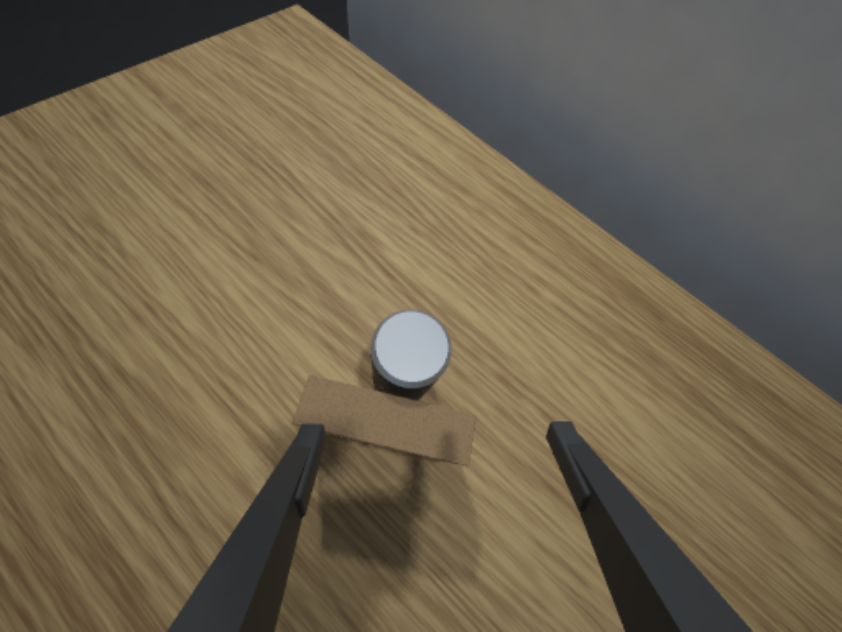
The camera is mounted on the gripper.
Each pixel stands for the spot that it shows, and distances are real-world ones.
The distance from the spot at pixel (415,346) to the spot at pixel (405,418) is 0.057m.
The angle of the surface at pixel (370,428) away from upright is 90 deg.
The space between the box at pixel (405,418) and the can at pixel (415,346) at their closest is 0.005m.
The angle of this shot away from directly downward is 23 deg.
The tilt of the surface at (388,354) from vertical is 90 deg.
